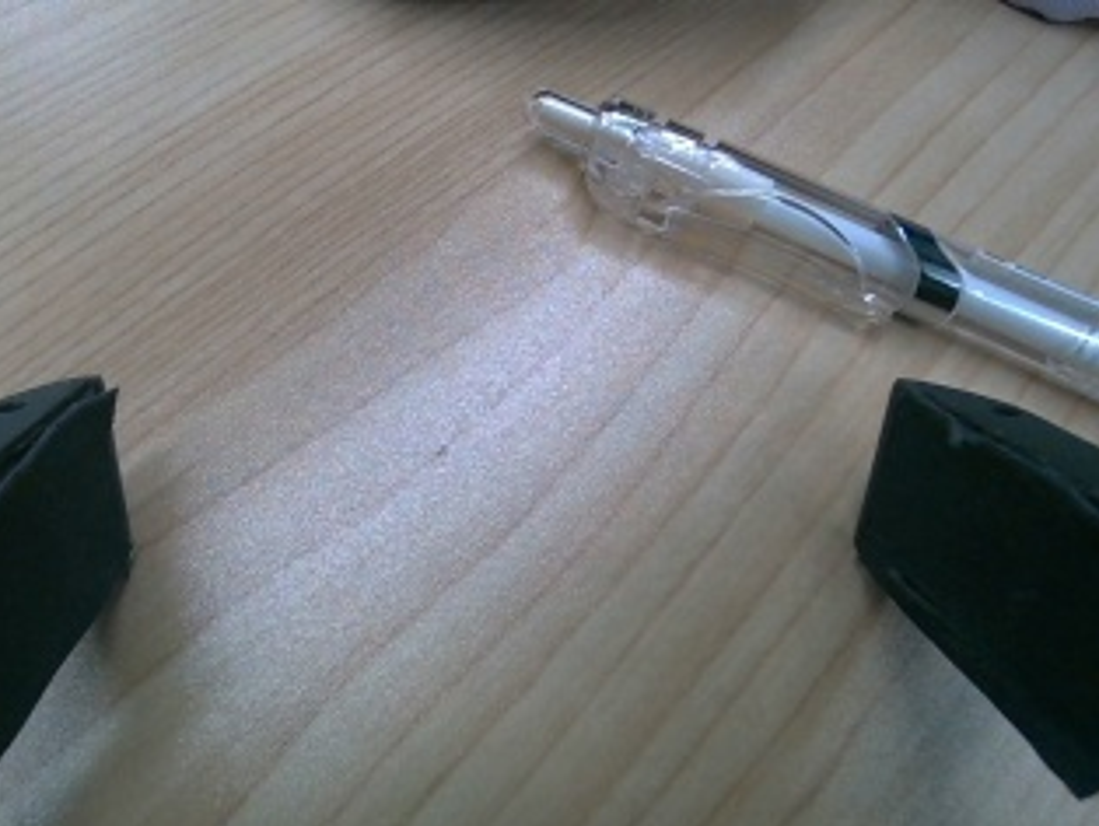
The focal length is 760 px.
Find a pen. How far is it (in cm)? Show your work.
Pixel: (684, 183)
Edge pixels: (841, 309), (881, 212)
Size in pixels = √((881 − 841)² + (309 − 212)²) = 105 px
True size ≈ 1.4 cm
Depth = focal length × true size ÷ size in pixels = 760 × 1.4 ÷ 105 = 10.1 cm
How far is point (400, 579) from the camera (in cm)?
9.3
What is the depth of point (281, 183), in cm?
11.8
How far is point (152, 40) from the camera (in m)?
0.13
